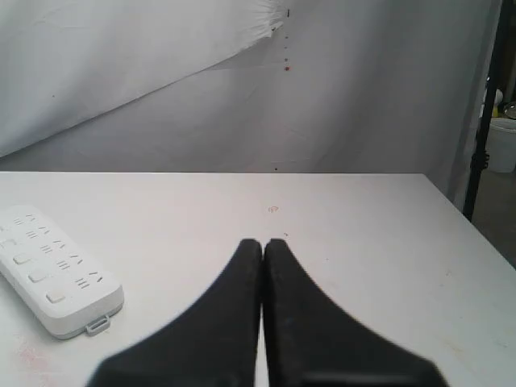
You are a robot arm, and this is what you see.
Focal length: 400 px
Does reaching the power strip at <65, 286> mean moving the hand left or right?
(A) right
(B) left
(B)
How far must the jaws travel forward to reach the level of the power strip at <65, 286>?
(A) 59.8 cm
(B) 36.6 cm
(C) 22.5 cm
(D) 13.8 cm
(C)
